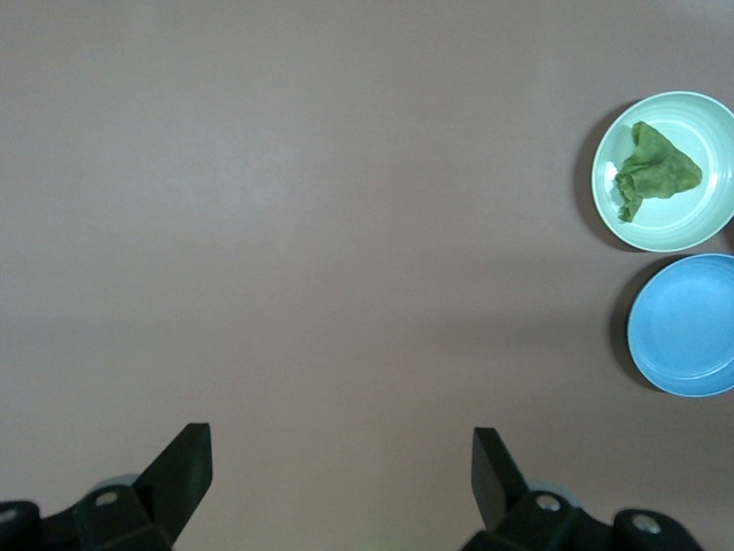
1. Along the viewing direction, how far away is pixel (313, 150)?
0.58 metres
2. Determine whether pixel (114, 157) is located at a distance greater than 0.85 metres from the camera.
no
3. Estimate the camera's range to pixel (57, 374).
0.63 metres
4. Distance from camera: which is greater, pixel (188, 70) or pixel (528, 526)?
pixel (188, 70)
